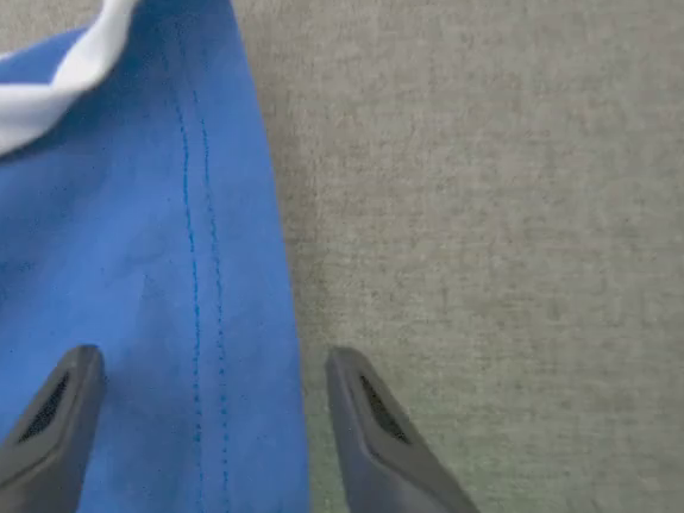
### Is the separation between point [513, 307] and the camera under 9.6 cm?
no

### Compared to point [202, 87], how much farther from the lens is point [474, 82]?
2.0 cm

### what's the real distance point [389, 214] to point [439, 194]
1.2 cm

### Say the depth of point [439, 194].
13.8 cm

